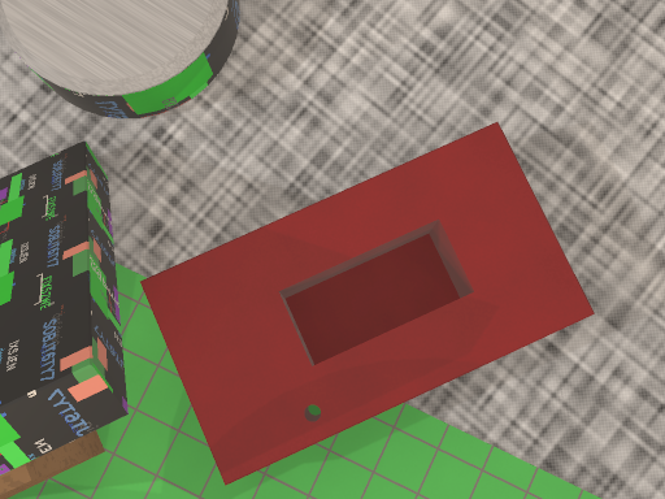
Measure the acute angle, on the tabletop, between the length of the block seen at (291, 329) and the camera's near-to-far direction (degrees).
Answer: 69
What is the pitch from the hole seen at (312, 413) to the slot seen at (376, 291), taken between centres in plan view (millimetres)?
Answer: 45
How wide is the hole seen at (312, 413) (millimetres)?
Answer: 5
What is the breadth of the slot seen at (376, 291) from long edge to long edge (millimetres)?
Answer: 27
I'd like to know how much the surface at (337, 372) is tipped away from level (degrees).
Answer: 0
